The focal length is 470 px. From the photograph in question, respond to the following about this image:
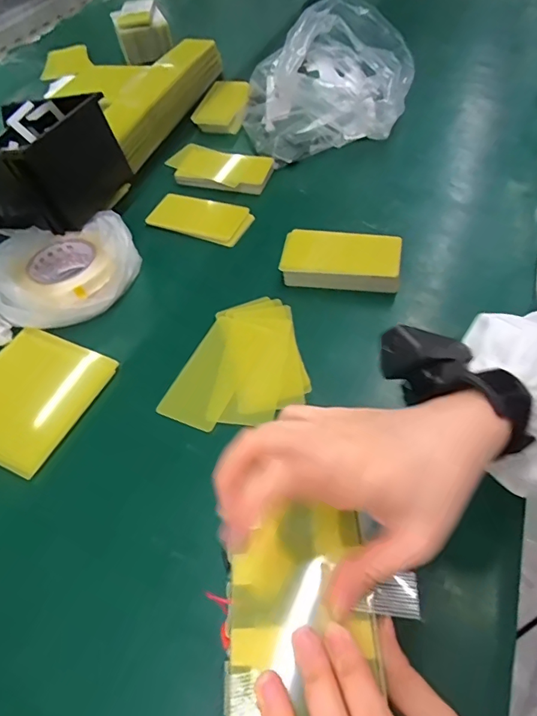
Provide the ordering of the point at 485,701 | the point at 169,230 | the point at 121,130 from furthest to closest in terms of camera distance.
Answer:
the point at 121,130, the point at 169,230, the point at 485,701

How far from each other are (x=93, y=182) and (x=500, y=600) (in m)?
0.672

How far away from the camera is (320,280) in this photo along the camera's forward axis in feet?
1.819

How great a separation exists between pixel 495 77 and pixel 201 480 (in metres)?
0.870

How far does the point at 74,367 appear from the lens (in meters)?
0.522

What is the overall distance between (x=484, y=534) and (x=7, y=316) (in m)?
0.545

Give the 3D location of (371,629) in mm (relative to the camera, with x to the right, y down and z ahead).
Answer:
(50, 131, 233)

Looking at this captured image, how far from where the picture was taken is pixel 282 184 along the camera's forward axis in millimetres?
693

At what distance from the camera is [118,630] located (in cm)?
39.4

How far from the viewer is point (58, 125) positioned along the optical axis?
1.955ft

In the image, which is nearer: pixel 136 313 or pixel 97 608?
pixel 97 608

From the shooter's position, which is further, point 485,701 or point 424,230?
point 424,230

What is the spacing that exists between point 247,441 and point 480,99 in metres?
0.827

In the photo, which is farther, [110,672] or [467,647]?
[110,672]

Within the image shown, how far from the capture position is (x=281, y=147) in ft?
2.335

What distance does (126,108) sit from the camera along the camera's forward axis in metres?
0.757

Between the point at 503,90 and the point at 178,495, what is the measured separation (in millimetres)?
841

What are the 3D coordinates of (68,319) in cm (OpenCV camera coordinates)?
(-23.5, -4.7, 55.2)

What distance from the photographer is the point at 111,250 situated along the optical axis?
0.547 m

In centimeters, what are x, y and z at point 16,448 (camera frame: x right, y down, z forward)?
(-24.9, 8.9, 47.5)

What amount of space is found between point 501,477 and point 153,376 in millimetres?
356

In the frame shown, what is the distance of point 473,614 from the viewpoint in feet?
1.143

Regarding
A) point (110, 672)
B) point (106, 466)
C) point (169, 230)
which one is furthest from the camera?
point (169, 230)
